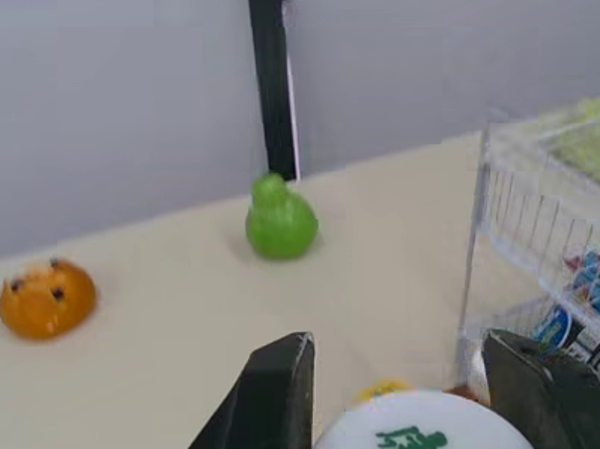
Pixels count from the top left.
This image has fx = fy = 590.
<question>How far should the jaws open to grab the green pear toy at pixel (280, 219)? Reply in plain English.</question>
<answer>Around 75 mm across.</answer>
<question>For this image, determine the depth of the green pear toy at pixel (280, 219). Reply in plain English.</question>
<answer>Somewhere near 591 mm.</answer>
